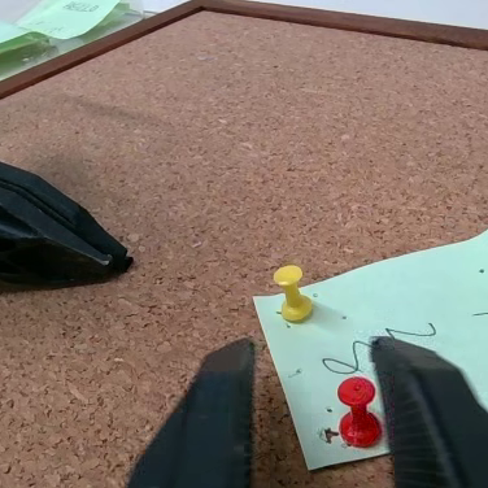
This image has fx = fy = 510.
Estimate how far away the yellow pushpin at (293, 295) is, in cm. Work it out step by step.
Physical size ≈ 1.4 cm
Edge pixels: (287, 265), (299, 322)
Size in the image = √((299 − 287)² + (322 − 265)²) = 58 px
Depth = focal length × physical size / size in the image = 510 × 1.4 / 58 = 12.3 cm
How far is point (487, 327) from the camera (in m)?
0.113
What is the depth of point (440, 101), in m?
0.192
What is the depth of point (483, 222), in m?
0.139
